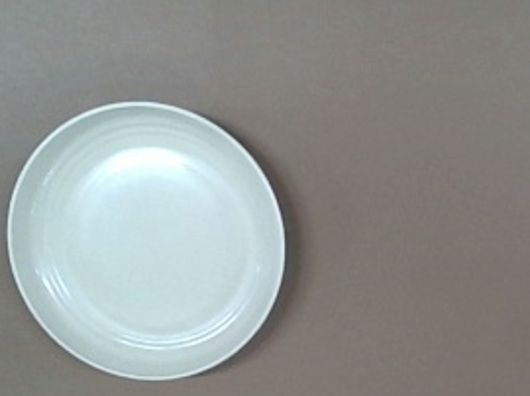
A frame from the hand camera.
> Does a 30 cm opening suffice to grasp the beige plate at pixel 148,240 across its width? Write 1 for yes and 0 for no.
1
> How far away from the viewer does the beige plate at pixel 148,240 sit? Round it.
0.55 m
